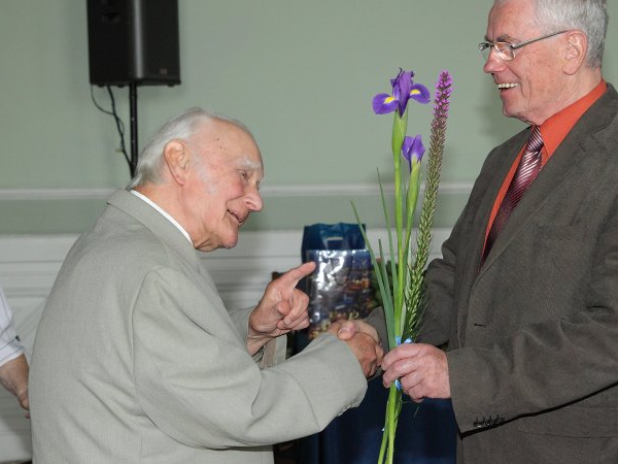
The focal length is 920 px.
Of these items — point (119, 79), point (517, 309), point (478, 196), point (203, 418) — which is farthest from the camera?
point (119, 79)

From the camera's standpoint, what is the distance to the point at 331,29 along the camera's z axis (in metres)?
4.75

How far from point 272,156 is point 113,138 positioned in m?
0.82

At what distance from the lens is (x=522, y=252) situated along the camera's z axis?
74.4 inches

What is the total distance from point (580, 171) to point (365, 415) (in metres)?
1.83

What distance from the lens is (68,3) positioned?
15.4 feet

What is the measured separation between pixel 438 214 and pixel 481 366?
3.02 meters

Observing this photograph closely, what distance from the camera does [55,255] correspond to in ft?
15.5

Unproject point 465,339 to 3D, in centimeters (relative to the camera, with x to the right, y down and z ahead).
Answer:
(34, 24, 200)

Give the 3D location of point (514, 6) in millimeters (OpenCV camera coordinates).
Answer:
(453, -496, 2010)

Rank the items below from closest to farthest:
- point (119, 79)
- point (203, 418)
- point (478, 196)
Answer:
point (203, 418)
point (478, 196)
point (119, 79)

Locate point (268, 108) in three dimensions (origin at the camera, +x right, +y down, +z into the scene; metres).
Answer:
(-0.21, -0.64, 4.76)

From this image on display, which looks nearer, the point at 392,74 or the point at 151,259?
the point at 151,259

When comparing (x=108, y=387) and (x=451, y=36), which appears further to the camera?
(x=451, y=36)

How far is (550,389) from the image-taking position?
5.84 feet

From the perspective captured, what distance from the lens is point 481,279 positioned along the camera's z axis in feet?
6.41

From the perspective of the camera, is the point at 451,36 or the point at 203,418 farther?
the point at 451,36

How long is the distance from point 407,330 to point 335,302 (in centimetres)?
135

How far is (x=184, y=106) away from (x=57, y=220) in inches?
34.6

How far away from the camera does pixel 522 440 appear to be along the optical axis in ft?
6.25

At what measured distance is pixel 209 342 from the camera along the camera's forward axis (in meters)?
1.61

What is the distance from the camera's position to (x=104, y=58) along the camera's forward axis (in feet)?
14.1

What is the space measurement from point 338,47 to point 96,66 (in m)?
1.24
